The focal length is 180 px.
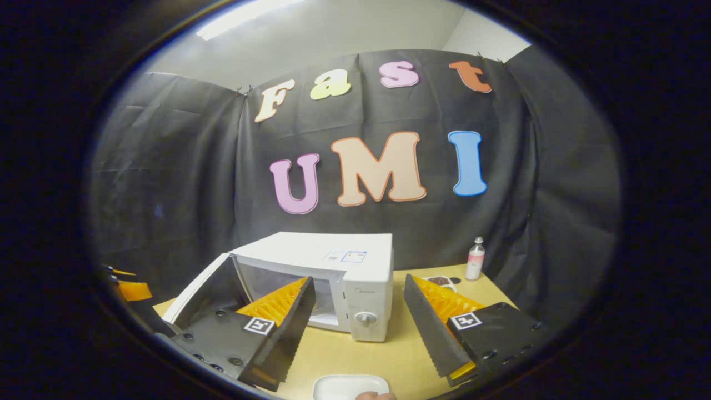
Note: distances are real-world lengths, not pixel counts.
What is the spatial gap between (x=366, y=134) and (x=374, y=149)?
0.088 metres

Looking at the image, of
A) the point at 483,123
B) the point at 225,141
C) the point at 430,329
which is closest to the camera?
the point at 430,329

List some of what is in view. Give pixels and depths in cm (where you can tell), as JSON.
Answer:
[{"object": "microwave", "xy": [356, 272], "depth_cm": 29.5}, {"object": "small bottle", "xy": [475, 258], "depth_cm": 53.2}, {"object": "empty white plate", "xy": [350, 386]}, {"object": "little dish", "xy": [441, 282]}]

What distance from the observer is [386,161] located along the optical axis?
73.2 centimetres

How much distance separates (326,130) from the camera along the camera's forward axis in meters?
0.753

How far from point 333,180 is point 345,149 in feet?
0.540

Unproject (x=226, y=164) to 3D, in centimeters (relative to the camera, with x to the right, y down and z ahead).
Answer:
(-74.4, -25.9, 80.6)

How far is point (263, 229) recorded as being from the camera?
855 mm

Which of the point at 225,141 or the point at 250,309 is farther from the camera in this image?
the point at 225,141

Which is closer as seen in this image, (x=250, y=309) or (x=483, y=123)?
(x=250, y=309)

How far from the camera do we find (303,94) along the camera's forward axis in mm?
758

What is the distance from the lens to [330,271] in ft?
1.036

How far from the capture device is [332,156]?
76.3 cm

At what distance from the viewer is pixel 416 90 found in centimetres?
65.9

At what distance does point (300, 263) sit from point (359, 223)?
18.29 inches

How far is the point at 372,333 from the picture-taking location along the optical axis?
0.945 ft

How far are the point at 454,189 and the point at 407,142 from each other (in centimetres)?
30.6

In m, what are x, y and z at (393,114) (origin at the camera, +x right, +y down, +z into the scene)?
(0.165, -0.457, 0.698)
